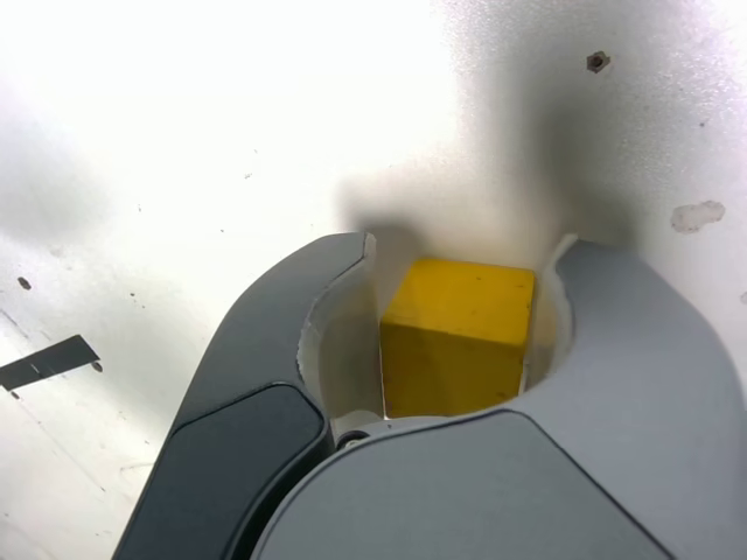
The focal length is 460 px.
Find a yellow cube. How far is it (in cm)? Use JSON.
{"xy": [455, 323], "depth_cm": 12.5}
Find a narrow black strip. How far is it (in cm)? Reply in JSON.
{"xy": [68, 355], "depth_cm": 29.2}
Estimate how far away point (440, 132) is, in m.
0.136
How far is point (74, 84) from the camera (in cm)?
17.6
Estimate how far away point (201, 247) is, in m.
0.198
